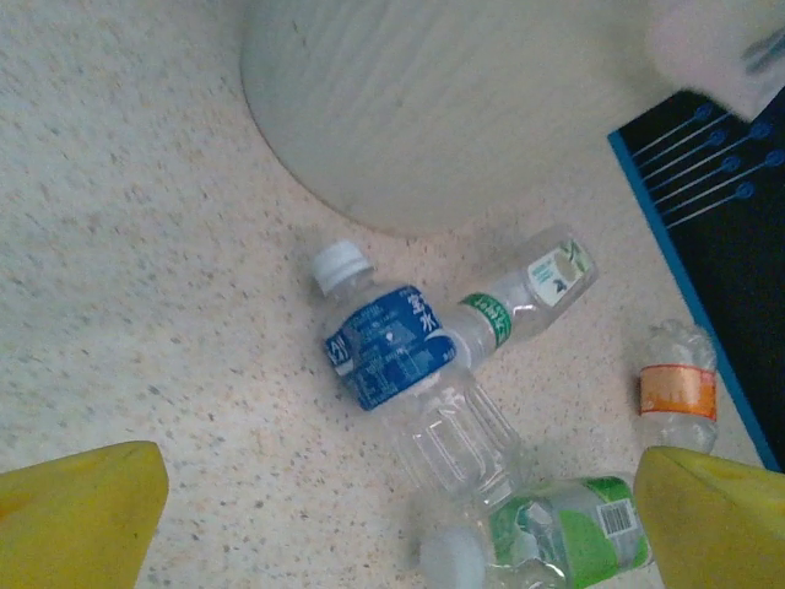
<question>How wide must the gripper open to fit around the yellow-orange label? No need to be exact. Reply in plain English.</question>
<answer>About 0.04 metres.</answer>
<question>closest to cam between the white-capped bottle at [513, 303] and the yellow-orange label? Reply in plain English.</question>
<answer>Pretty sure it's the white-capped bottle.</answer>
